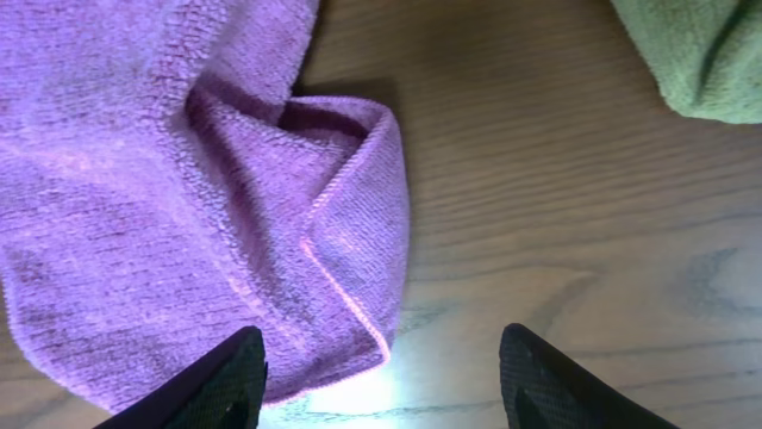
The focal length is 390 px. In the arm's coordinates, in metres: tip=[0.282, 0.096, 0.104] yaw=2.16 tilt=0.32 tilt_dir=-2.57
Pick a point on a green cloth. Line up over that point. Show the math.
Green cloth: at (697, 36)
Going straight down, the gripper lands at: (377, 277)
Offset right in the picture ~ 0.140 m
Offset up in the picture ~ 0.106 m
Picture right, in the arm's axes = (cos(yaw), sin(yaw)) = (cos(2.16), sin(2.16)) = (-0.556, 0.831)
Picture up, in the arm's axes = (-sin(yaw), cos(yaw)) = (-0.831, -0.556)
Move = offset right * picture right + offset up * picture up = 0.140 * (-0.556, 0.831) + 0.106 * (-0.831, -0.556) = (-0.166, 0.057) m
Target = tip + move = (0.282, 0.096) + (-0.166, 0.057) = (0.116, 0.153) m
Distance to move = sqrt((-0.166)**2 + 0.057**2) = 0.176 m
Lined up to begin with (within 0.02 m)? 0.176 >= 0.02, so no
